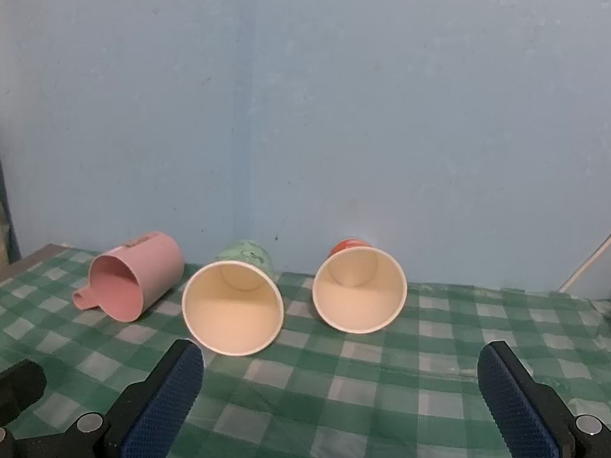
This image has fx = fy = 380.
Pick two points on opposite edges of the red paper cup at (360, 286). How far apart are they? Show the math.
Real size ≈ 8.6 cm
Opposite edges: (339, 330), (379, 250)
Size in the image = √((379 - 339)² + (330 - 250)²) = 89 px
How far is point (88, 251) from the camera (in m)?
0.469
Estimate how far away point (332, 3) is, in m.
0.354
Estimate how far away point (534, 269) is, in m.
0.432
